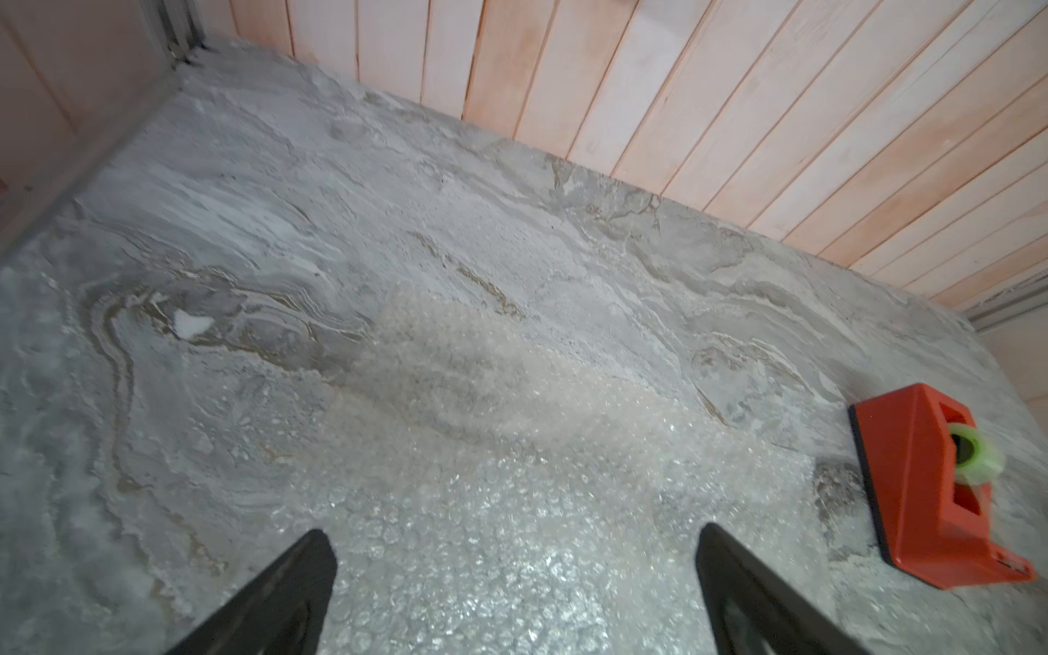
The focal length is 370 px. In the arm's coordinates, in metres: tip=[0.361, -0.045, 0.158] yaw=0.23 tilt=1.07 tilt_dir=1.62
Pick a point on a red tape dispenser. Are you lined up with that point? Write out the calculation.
Red tape dispenser: pixel (930, 487)
Where the gripper would land if it went straight down: (436, 568)
Offset right in the image ≈ 0.395 m
Offset up in the image ≈ 0.055 m
Image right, in the arm's axes = (cos(yaw), sin(yaw)) = (cos(0.23), sin(0.23)) = (0.974, 0.228)
Image up, in the arm's axes = (-sin(yaw), cos(yaw)) = (-0.228, 0.974)
Move = offset right × image right + offset up × image up = 0.395 × (0.974, 0.228) + 0.055 × (-0.228, 0.974) = (0.372, 0.144) m
New position = tip + move = (0.361, -0.045) + (0.372, 0.144) = (0.733, 0.099) m
Length of the move = √(0.372² + 0.144²) = 0.399 m
Lined up (within 0.02 m)? 0.399 ≥ 0.02, so no
